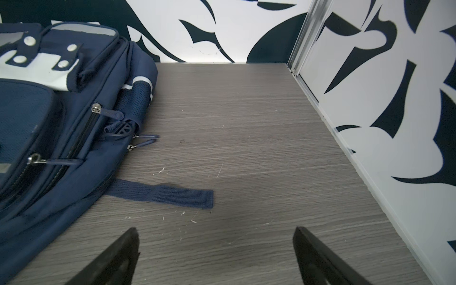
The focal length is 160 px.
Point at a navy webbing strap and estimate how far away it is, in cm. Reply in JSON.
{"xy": [163, 194], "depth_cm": 22.1}
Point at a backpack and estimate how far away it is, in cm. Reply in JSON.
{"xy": [78, 77], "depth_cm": 22.8}
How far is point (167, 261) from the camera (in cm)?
18.3
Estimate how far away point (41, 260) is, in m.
0.178
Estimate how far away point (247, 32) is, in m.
0.443
